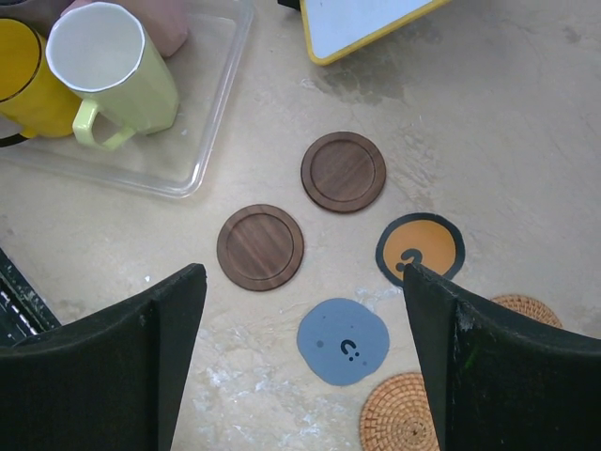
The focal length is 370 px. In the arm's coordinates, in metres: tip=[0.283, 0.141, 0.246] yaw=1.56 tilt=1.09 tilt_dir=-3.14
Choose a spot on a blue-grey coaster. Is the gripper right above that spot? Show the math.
Blue-grey coaster: pixel (343, 340)
Going straight down, the gripper lands at: (312, 290)
Error right in the image ~ 0.031 m
Error up in the image ~ -0.050 m
Image right, in the arm's axes = (cos(yaw), sin(yaw)) = (cos(1.56), sin(1.56)) = (0.011, 1.000)
Image up, in the arm's axes = (-sin(yaw), cos(yaw)) = (-1.000, 0.011)
Move = error right * image right + error up * image up = 0.031 * (0.011, 1.000) + (-0.050) * (-1.000, 0.011) = (0.050, 0.030) m
Target = tip + move = (0.283, 0.141) + (0.050, 0.030) = (0.333, 0.171) m
Length of the move = sqrt(0.050**2 + 0.030**2) = 0.058 m
Lined up (within 0.02 m)? 0.058 >= 0.02, so no
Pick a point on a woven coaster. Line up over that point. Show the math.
Woven coaster: pixel (531, 307)
Going straight down, the gripper lands at: (312, 290)
Error right in the image ~ 0.219 m
Error up in the image ~ -0.019 m
Image right, in the arm's axes = (cos(yaw), sin(yaw)) = (cos(1.56), sin(1.56)) = (0.011, 1.000)
Image up, in the arm's axes = (-sin(yaw), cos(yaw)) = (-1.000, 0.011)
Move = error right * image right + error up * image up = 0.219 * (0.011, 1.000) + (-0.019) * (-1.000, 0.011) = (0.021, 0.219) m
Target = tip + move = (0.283, 0.141) + (0.021, 0.219) = (0.304, 0.360) m
Length of the move = sqrt(0.021**2 + 0.219**2) = 0.220 m
Already lined up (within 0.02 m)? 0.220 >= 0.02, so no
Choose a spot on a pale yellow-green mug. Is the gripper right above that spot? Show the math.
Pale yellow-green mug: pixel (100, 52)
Going straight down, the gripper lands at: (312, 290)
Error right in the image ~ -0.194 m
Error up in the image ~ 0.216 m
Image right, in the arm's axes = (cos(yaw), sin(yaw)) = (cos(1.56), sin(1.56)) = (0.011, 1.000)
Image up, in the arm's axes = (-sin(yaw), cos(yaw)) = (-1.000, 0.011)
Move = error right * image right + error up * image up = -0.194 * (0.011, 1.000) + 0.216 * (-1.000, 0.011) = (-0.218, -0.192) m
Target = tip + move = (0.283, 0.141) + (-0.218, -0.192) = (0.065, -0.051) m
Length of the move = sqrt((-0.218)**2 + (-0.192)**2) = 0.290 m
Lined up (within 0.02 m)? 0.290 >= 0.02, so no
